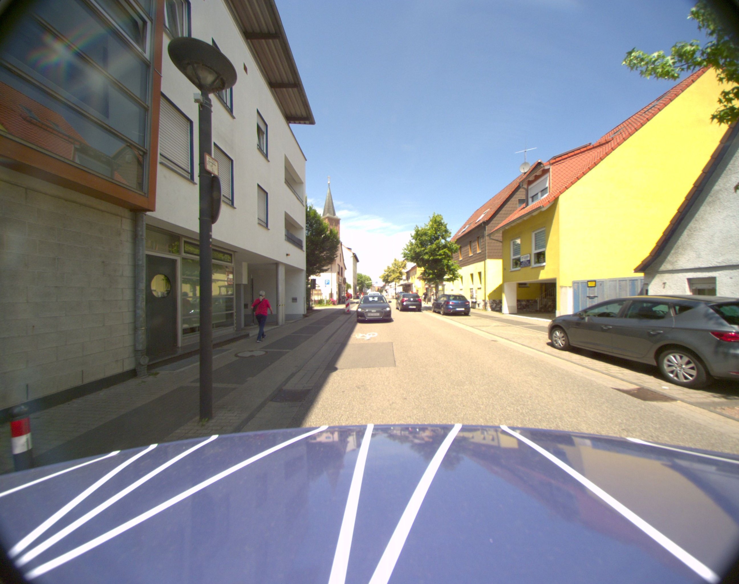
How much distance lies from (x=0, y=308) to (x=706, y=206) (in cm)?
1421

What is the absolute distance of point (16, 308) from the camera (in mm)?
3133

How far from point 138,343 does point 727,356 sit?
29.7 ft

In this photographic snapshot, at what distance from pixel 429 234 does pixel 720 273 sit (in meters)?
14.7

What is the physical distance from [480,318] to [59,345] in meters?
16.3

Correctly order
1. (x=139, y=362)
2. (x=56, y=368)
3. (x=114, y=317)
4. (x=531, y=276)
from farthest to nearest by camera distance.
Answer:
(x=531, y=276) > (x=139, y=362) > (x=114, y=317) > (x=56, y=368)

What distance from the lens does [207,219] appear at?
3081 mm

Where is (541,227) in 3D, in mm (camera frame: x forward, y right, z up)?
(13524, 8906, 3525)

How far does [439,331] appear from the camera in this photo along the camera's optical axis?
34.9 feet

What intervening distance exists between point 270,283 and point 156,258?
10.2 metres

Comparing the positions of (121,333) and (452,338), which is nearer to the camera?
(121,333)

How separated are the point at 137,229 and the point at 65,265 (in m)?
1.18

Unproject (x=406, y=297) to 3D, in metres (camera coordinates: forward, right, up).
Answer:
(21.33, 2.92, -0.25)

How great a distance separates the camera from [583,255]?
12.1 metres

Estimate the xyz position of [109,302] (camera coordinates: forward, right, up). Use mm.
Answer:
(4223, -4257, -117)

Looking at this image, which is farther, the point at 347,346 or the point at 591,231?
the point at 591,231

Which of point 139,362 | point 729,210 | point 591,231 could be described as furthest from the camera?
point 591,231

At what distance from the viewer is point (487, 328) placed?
38.3 feet

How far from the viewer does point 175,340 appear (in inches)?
251

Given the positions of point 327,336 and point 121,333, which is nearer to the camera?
point 121,333

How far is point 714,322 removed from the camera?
3887mm

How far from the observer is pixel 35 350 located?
10.8 feet

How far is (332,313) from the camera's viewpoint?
64.7 feet
